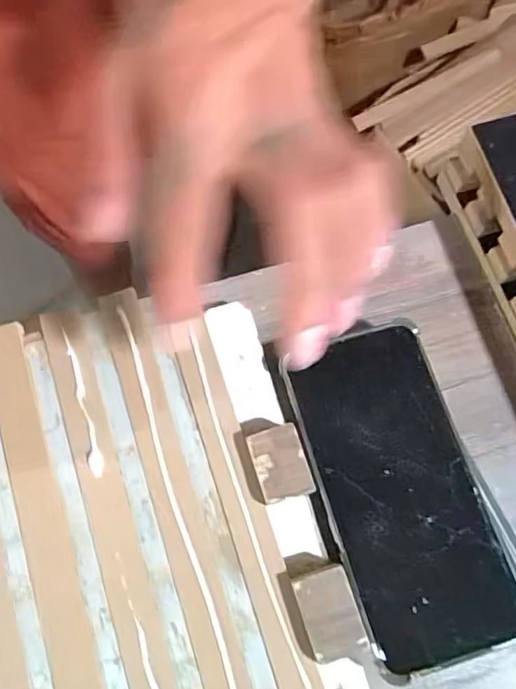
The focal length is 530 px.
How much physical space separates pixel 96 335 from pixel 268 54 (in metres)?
0.158

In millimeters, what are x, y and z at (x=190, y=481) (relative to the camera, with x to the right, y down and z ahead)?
(-34, 69, 265)

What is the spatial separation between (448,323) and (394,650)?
0.604ft

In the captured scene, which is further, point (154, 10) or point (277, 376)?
point (277, 376)

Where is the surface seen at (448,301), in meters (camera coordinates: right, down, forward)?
(0.116, -0.025, 0.328)

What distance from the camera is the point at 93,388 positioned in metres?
0.279

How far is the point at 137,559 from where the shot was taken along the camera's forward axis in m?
0.252

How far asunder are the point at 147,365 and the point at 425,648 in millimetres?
192

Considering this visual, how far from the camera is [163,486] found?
0.263 meters

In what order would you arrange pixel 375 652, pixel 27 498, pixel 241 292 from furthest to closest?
1. pixel 27 498
2. pixel 375 652
3. pixel 241 292

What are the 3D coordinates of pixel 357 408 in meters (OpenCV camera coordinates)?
(0.052, 0.033, 0.277)

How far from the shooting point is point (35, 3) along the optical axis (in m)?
0.424

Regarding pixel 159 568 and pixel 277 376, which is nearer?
pixel 159 568

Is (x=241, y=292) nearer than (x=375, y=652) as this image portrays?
Yes

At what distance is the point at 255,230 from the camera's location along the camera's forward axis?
191mm

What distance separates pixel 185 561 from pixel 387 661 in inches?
4.10

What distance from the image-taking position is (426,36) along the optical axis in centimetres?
84.6

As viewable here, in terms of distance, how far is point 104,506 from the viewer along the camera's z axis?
10.28 inches

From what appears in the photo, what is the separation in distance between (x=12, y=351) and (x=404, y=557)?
0.225m

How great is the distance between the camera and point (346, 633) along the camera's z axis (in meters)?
0.236

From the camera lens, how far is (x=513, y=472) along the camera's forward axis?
0.964 feet

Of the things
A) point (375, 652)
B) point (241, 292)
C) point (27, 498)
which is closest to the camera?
point (241, 292)

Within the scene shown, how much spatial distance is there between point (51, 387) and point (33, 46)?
0.314m
